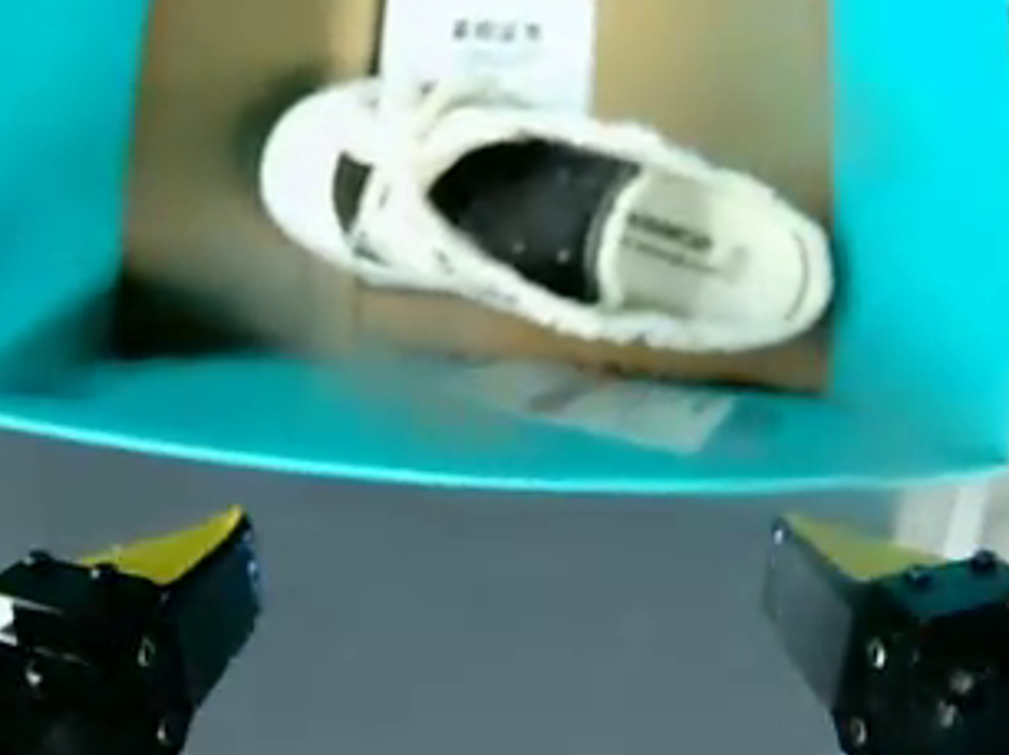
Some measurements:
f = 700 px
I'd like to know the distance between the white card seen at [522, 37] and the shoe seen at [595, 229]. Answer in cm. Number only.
13.5
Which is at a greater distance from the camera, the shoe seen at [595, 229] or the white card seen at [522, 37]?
white card
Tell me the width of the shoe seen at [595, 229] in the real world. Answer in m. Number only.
0.075
